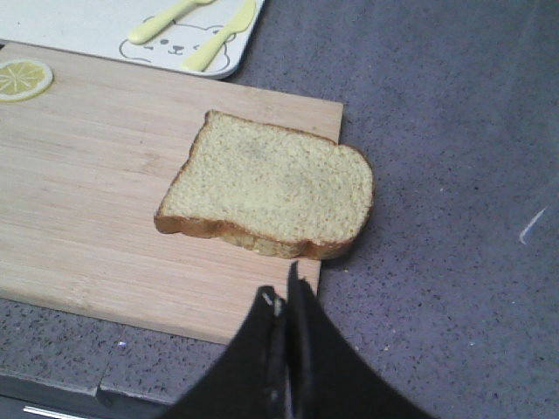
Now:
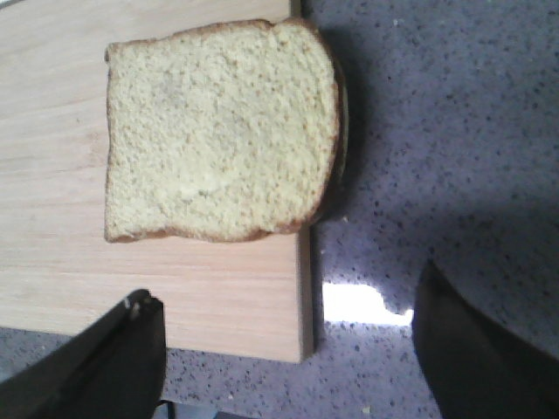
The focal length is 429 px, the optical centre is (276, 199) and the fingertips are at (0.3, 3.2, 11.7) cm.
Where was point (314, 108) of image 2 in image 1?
[358, 189]
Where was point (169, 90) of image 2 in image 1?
[254, 148]
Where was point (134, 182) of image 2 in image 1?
[202, 187]
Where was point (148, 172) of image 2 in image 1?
[219, 184]
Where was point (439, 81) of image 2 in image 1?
[413, 216]
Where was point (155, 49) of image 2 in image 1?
[249, 125]
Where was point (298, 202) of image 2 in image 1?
[340, 233]
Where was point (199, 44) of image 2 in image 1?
[285, 135]
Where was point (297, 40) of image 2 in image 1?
[352, 156]
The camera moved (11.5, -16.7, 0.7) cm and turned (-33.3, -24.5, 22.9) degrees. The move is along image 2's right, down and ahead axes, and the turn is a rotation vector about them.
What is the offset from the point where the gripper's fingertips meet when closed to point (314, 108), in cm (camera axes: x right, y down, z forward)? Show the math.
Match in image 1: (358, 189)
Lens distortion: small
Corrected for the turn = (358, 189) rotated by (33.3, 24.5, -22.9) degrees = (553, -238)
Parallax in y = -238 - 108 = -346 px
Pixels from centre = -238 - 199 = -437 px
Depth = (focal length · move down - pixels from centre · move ahead) / parallax = (429 · (-16.7) - (-437) · 0.7) / (-346) = (-7164.3 - (-305.9)) / (-346) = -6858.4 / (-346) = 19.8 cm
Right of the camera = (x - centre x) · depth / focal length = (314 - 276) · 19.8 / 429 = 1.8 cm
Down from the camera = (y - centre y) · depth / focal length = (108 - 199) · 19.8 / 429 = -4.2 cm
From the fingertips = (right, down, depth) - fingertips = (1.8, -4.2, 19.8) - (0.3, 3.2, 11.7) = (1.5, -7.4, 8.1) cm
Between the fingers? no
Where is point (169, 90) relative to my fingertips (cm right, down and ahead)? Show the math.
Match in image 1: (254, 148)
Lens distortion: small
Corrected for the turn = (254, 148) rotated by (33.3, 24.5, -22.9) degrees = (377, -200)
Parallax in y = -200 - 90 = -290 px
Pixels from centre = -200 - 199 = -399 px
Depth = (focal length · move down - pixels from centre · move ahead) / parallax = (429 · (-16.7) - (-399) · 0.7) / (-290) = (-7164.3 - (-279.3)) / (-290) = -6885 / (-290) = 23.7 cm
Right of the camera = (x - centre x) · depth / focal length = (169 - 276) · 23.7 / 429 = -5.9 cm
Down from the camera = (y - centre y) · depth / focal length = (90 - 199) · 23.7 / 429 = -6.0 cm
From the fingertips = (right, down, depth) - fingertips = (-5.9, -6.0, 23.7) - (0.3, 3.2, 11.7) = (-6.2, -9.2, 12.0) cm
Between the fingers? no
